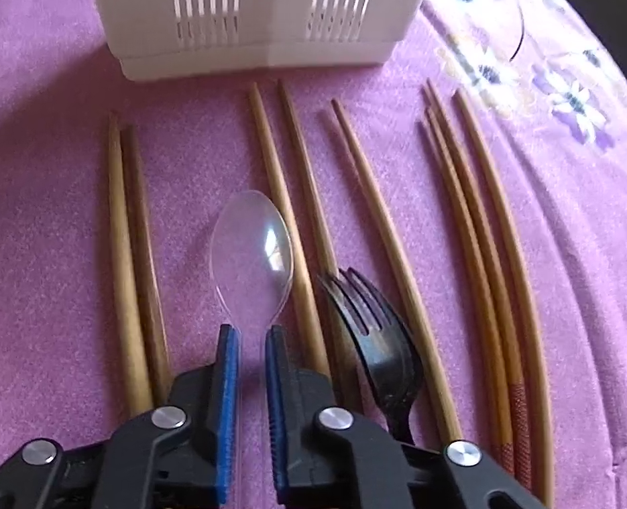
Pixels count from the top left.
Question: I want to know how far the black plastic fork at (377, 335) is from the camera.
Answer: Around 136 mm.

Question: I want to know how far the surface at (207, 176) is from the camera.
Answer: Around 151 mm.

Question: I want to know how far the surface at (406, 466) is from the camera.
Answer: Around 74 mm.

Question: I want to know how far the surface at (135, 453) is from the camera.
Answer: Around 65 mm.

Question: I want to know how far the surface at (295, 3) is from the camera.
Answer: Around 139 mm.

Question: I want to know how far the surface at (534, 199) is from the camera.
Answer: Around 179 mm.

